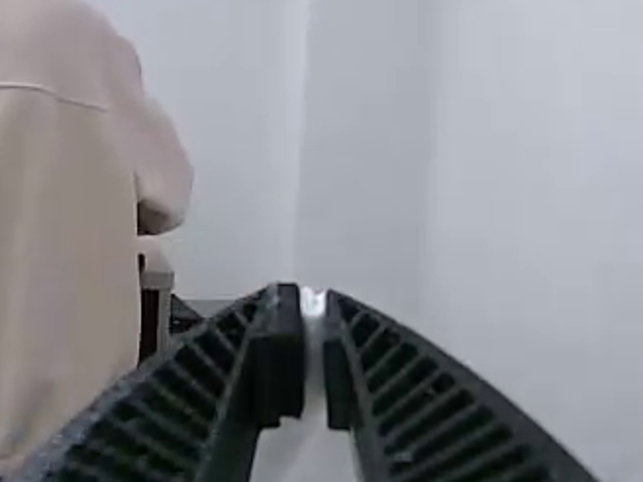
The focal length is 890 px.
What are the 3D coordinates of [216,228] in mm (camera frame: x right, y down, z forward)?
(-225, -28, 1923)

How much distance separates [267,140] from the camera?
1.912 m

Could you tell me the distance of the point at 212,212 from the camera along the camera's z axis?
6.294 ft

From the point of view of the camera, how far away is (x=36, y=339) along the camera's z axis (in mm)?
947

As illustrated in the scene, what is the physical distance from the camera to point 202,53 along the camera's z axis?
1.869m

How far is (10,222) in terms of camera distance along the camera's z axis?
923 mm

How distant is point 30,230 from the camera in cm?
93.4

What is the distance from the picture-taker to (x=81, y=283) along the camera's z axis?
3.212 feet

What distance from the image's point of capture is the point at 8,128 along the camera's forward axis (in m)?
0.910

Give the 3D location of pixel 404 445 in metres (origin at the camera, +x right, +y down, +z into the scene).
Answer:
(0.009, 0.022, 0.098)

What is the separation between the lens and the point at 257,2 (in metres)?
1.870
